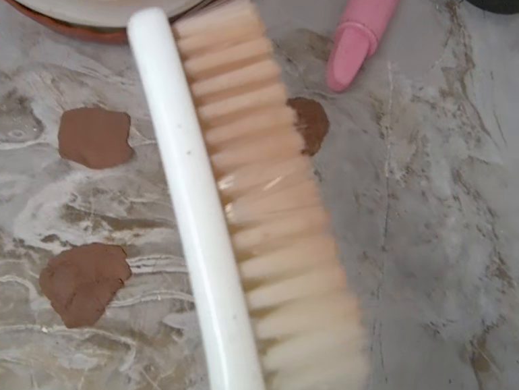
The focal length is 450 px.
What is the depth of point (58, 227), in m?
0.27
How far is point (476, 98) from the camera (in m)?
0.35
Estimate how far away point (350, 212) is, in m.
0.31
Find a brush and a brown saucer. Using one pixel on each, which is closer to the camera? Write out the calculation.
Brush: pixel (251, 195), depth ≈ 9.5 cm
Brown saucer: pixel (85, 32), depth ≈ 29.2 cm
Compare the depths: 9.5 < 29.2
Closer to the camera: brush
